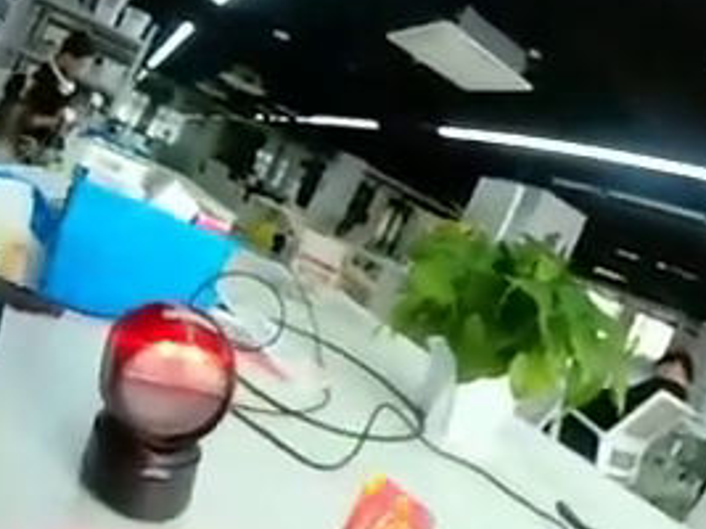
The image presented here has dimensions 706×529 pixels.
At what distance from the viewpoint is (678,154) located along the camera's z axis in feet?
12.39

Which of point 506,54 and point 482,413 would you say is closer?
point 482,413

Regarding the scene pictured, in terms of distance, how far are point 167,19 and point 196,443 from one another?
260.39 inches

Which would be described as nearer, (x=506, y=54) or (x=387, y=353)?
(x=387, y=353)

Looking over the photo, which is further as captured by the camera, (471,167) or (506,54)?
(471,167)

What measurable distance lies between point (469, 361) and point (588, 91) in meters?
3.69

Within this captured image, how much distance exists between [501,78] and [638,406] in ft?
8.93

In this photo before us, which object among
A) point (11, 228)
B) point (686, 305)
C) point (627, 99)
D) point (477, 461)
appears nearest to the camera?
point (11, 228)

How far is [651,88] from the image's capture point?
3207mm

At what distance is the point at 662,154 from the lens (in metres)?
3.90

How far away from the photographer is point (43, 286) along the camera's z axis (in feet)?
1.95

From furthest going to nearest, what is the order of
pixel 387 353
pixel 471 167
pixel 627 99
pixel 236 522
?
pixel 471 167
pixel 627 99
pixel 387 353
pixel 236 522

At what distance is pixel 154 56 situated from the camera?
20.136ft

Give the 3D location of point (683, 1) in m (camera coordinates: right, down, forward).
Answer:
(1.603, -1.397, 2.273)

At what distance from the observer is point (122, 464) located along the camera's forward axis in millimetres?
320

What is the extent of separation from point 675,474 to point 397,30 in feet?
12.58

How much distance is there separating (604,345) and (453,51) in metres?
3.77

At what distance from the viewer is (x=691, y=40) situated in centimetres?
251.6

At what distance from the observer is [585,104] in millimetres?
3964

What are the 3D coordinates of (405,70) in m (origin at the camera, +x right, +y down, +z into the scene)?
(0.451, -1.854, 5.117)

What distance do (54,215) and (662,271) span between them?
18.007ft

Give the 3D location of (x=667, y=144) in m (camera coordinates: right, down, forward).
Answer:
(2.344, -0.962, 3.716)

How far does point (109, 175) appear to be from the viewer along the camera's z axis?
600 millimetres
